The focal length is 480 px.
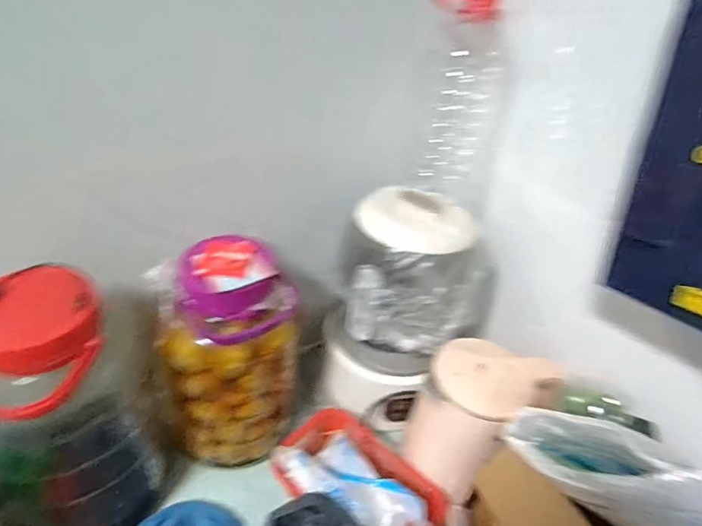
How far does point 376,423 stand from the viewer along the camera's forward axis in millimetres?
809

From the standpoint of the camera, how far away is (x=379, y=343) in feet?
2.329

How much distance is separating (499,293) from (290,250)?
351mm

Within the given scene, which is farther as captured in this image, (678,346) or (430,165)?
(430,165)

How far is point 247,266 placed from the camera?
1.912 feet

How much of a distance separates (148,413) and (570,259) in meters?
0.597

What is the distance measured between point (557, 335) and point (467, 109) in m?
0.351

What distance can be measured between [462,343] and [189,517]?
448 millimetres

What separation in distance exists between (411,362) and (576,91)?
426 millimetres

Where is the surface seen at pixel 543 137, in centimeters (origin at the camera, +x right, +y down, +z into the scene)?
(26.1, -17.1, 68.1)

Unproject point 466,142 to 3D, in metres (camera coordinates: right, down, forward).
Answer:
(0.172, -0.181, 0.740)

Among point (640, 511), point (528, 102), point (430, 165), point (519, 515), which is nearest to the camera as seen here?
point (640, 511)

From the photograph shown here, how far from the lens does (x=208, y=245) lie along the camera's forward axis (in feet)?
2.049

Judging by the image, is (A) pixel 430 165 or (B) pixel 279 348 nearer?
(B) pixel 279 348

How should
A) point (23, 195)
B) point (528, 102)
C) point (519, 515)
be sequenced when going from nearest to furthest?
point (519, 515) → point (528, 102) → point (23, 195)

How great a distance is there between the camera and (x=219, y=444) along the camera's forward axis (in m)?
0.694

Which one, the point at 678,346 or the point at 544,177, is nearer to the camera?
the point at 678,346

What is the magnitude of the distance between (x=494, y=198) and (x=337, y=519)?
493 mm

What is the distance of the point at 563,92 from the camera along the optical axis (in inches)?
25.40

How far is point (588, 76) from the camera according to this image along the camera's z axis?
620 mm

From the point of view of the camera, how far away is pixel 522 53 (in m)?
0.654

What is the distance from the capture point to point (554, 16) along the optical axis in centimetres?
61.4

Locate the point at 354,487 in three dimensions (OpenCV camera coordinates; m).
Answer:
(0.004, 0.291, 0.627)
